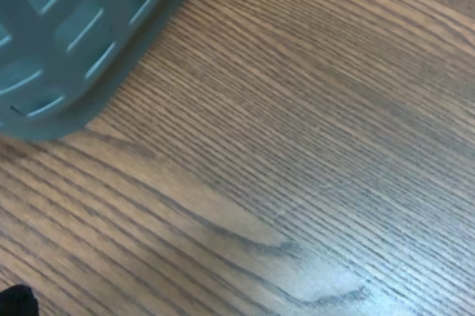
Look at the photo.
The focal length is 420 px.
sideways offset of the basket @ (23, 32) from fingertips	Left by 6.8 cm
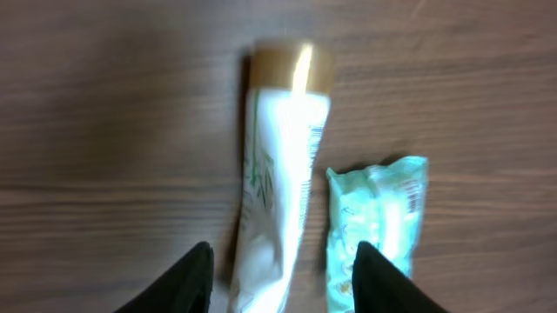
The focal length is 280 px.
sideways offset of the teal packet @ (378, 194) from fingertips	Right by 7.1 cm
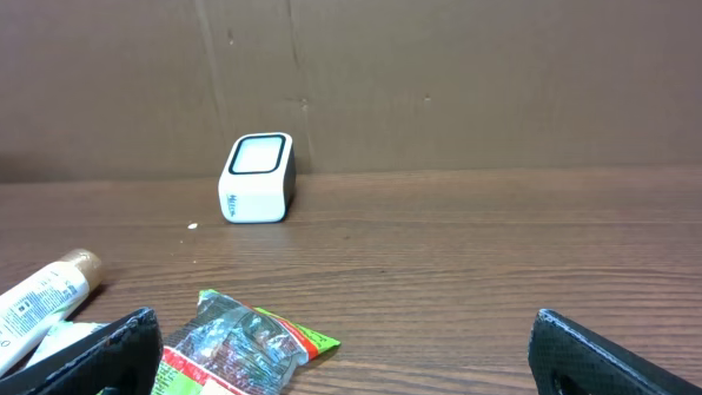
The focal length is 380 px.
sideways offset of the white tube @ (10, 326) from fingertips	Left by 28.8 cm
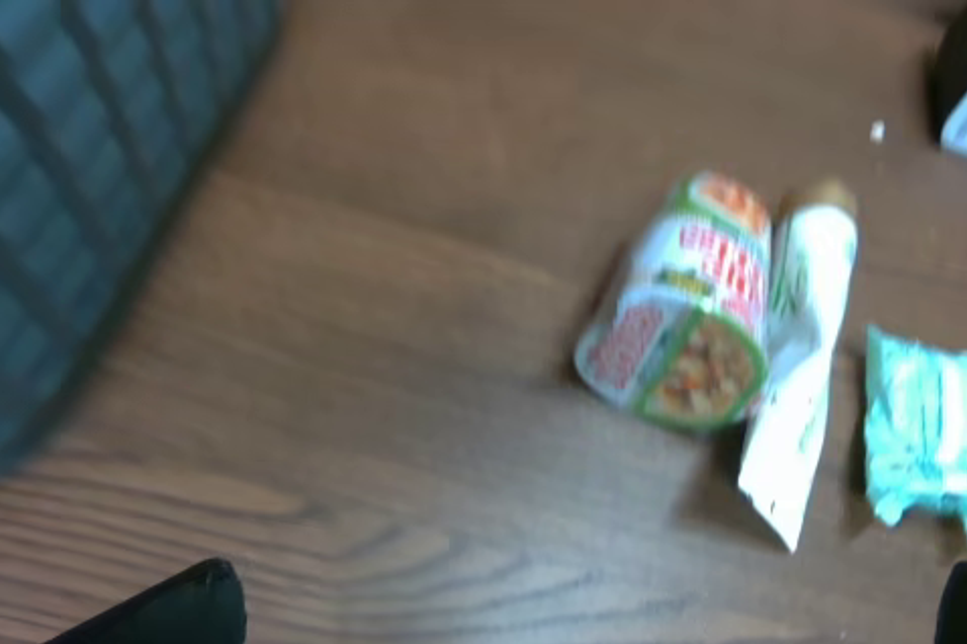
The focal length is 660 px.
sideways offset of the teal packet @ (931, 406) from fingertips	Right by 19.2 cm
